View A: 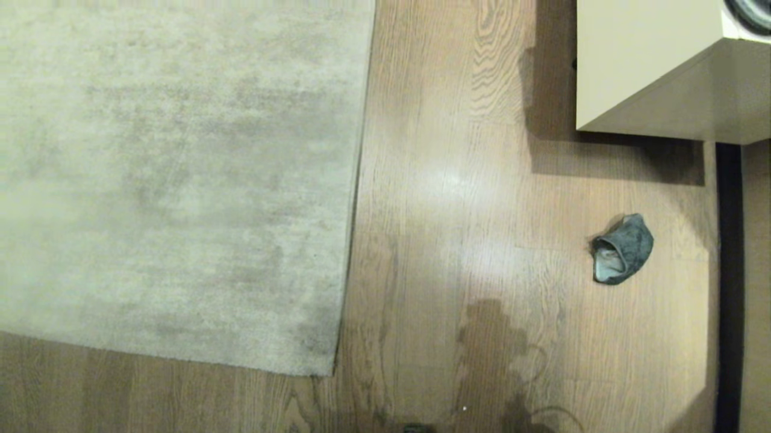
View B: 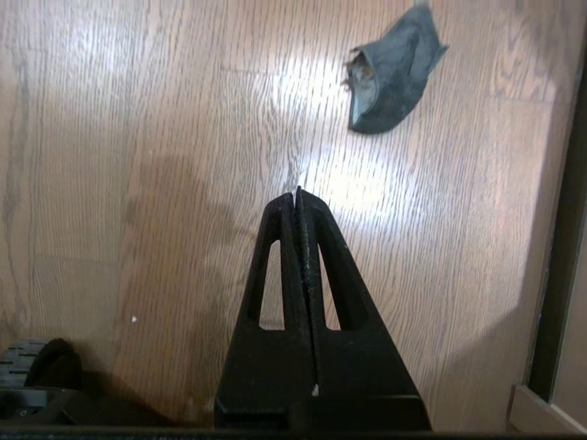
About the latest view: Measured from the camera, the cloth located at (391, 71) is 20 inches away.
